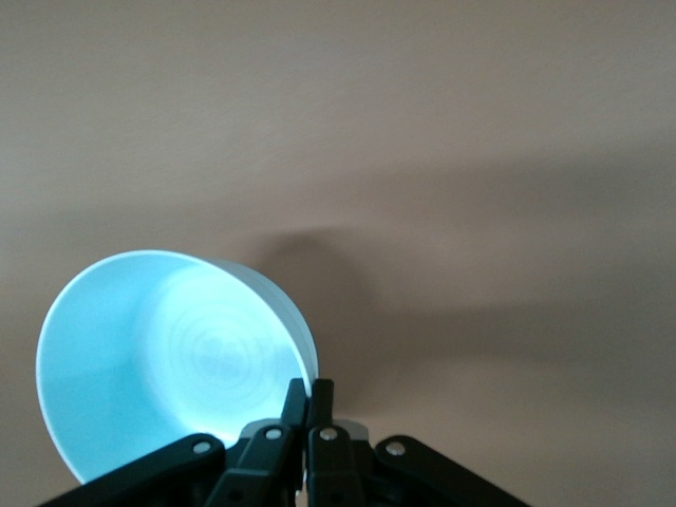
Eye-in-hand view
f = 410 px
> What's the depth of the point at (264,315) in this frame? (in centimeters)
about 19.2 centimeters
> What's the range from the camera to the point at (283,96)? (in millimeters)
about 218 millimeters
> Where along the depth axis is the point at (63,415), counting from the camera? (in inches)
about 6.5 inches
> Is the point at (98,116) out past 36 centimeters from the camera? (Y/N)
N
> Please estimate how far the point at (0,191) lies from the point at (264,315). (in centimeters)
about 20.5 centimeters
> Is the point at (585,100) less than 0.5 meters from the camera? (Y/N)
Y
